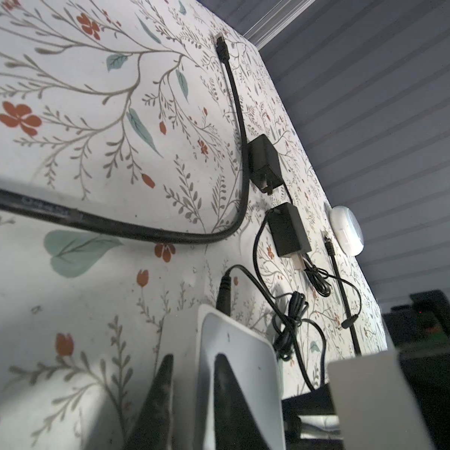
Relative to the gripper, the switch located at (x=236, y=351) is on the right.
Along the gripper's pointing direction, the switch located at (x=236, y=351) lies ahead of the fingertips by 1.8 centimeters.
